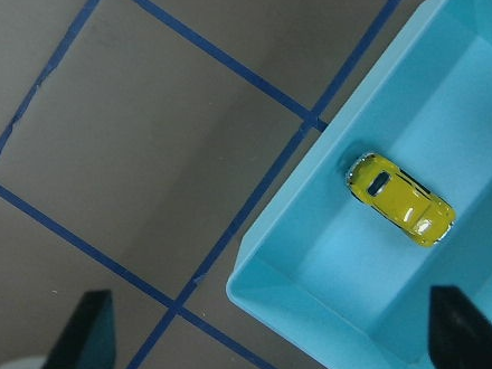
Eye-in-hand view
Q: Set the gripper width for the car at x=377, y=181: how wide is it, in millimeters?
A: 45 millimeters
